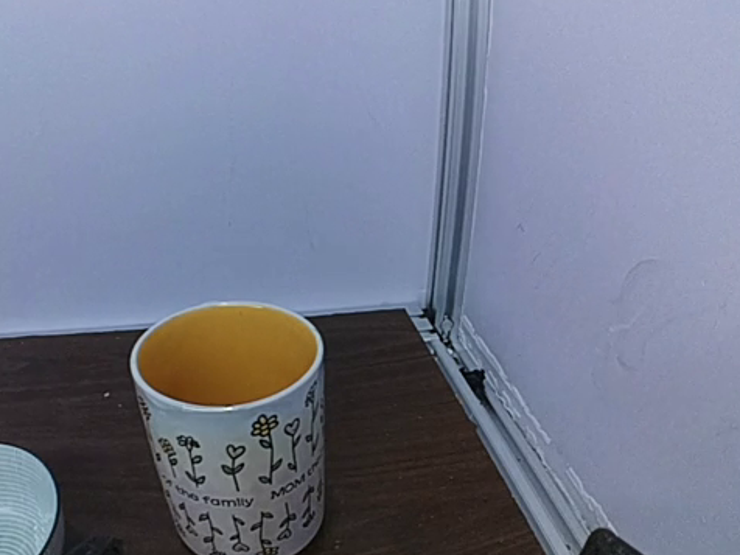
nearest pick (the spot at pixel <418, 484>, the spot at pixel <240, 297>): spot at pixel <418, 484>
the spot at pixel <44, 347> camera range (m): 0.418
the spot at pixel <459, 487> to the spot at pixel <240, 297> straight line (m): 0.285
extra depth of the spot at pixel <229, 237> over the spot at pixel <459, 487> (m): 0.163
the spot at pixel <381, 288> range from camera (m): 0.532
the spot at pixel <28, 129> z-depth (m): 0.385
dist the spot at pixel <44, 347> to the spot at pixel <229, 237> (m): 0.205
